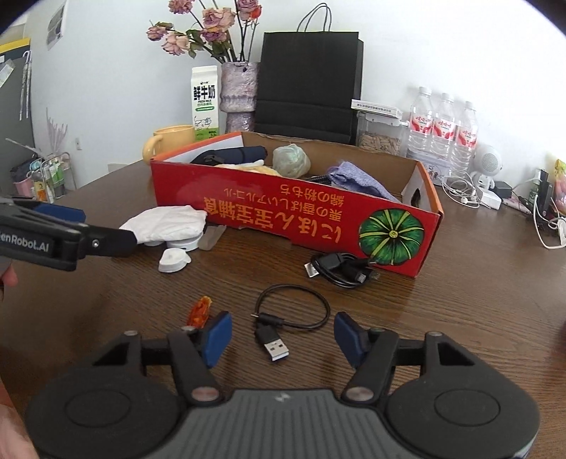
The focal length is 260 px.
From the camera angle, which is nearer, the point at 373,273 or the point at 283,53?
the point at 373,273

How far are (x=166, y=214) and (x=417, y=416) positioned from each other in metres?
0.29

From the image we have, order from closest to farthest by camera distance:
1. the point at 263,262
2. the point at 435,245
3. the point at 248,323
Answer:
the point at 248,323
the point at 263,262
the point at 435,245

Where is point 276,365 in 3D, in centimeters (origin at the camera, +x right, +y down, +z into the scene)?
(-0.5, 7.1, 15.9)

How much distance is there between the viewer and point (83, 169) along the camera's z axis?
4.173ft

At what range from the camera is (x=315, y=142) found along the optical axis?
418 millimetres

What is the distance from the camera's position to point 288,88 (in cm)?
55.9

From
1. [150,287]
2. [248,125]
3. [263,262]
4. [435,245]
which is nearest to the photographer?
[150,287]

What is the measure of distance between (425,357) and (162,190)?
0.33 m

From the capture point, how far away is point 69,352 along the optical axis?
141 millimetres

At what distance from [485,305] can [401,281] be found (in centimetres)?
10.0

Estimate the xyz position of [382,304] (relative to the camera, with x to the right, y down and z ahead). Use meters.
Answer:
(0.083, 0.042, 0.207)

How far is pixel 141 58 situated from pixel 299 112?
0.80 meters

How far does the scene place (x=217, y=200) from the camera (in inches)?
10.88

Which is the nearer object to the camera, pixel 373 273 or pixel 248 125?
pixel 373 273

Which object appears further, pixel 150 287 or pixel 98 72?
pixel 98 72

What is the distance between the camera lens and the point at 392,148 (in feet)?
1.74

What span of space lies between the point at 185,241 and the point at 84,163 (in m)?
1.62

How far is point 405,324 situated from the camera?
19.0cm

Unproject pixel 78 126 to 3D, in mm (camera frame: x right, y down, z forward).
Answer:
(-1268, -792, 1103)

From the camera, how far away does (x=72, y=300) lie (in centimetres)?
18.3

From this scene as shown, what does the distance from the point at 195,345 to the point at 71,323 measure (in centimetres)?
16.8

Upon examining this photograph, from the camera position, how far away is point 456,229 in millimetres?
340
